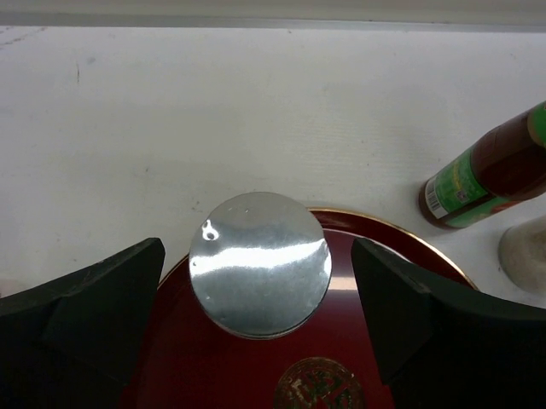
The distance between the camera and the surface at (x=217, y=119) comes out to 328 mm.
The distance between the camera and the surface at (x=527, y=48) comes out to 369 mm.
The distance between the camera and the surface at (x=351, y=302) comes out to 273 mm.
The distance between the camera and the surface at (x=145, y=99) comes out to 333 mm.
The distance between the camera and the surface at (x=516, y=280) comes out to 281 mm.
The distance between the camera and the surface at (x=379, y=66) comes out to 355 mm.
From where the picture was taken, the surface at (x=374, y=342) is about 119 mm away.
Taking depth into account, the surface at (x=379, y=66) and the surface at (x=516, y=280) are 246 mm apart.
